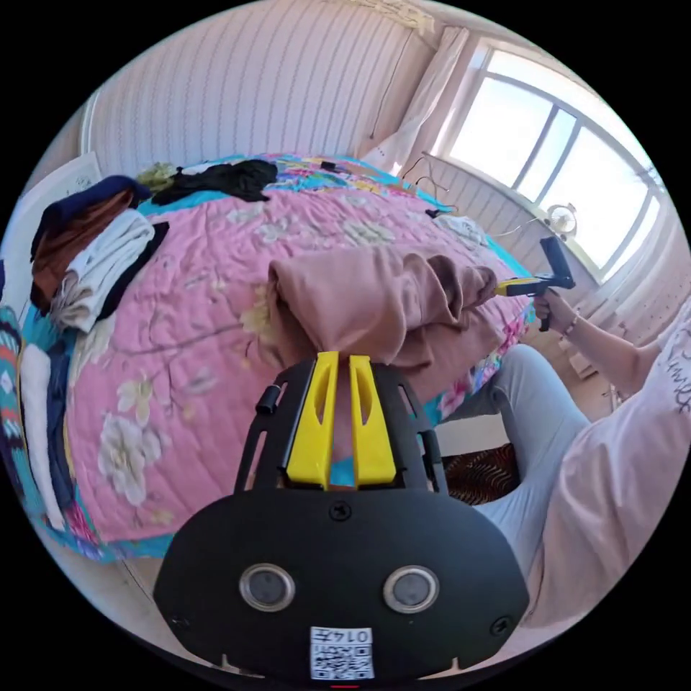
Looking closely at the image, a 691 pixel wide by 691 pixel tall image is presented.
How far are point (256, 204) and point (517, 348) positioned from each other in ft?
3.048

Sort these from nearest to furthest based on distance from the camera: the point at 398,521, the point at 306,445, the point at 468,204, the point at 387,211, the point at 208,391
the point at 398,521
the point at 306,445
the point at 208,391
the point at 387,211
the point at 468,204

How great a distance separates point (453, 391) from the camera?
1.210ft

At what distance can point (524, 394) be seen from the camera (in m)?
0.389

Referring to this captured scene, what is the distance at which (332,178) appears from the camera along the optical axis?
82.7 centimetres

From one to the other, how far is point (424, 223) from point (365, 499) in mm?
962

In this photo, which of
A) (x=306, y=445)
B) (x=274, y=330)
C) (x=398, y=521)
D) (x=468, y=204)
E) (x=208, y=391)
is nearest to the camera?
(x=398, y=521)

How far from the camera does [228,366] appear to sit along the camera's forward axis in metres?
0.245

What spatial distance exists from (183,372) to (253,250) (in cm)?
29.5

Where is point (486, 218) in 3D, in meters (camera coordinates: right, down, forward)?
(1.213, -1.187, 1.296)

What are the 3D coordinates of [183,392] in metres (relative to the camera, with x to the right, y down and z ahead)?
(-0.212, 0.050, 0.208)

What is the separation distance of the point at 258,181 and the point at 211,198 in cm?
21.1

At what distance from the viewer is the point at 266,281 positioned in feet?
1.089

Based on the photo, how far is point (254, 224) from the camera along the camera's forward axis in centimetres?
43.7

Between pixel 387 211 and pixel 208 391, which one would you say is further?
pixel 387 211

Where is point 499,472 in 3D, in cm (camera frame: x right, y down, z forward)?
(32.7, 25.5, 31.8)

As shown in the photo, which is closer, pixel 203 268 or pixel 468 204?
pixel 203 268

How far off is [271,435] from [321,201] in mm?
770

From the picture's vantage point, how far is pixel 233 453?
198mm

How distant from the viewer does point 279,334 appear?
277 millimetres

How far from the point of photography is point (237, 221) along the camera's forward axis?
0.430 metres

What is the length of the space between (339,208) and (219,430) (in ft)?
2.334

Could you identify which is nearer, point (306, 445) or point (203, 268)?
point (306, 445)
